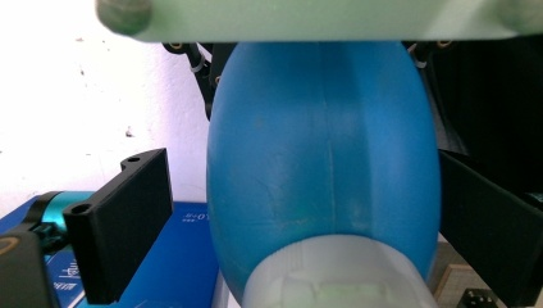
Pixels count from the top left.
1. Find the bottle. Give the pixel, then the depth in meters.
column 320, row 159, 0.052 m
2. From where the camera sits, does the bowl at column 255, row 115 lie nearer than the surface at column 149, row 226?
I can't answer that: there isn't a bowl in the photo.
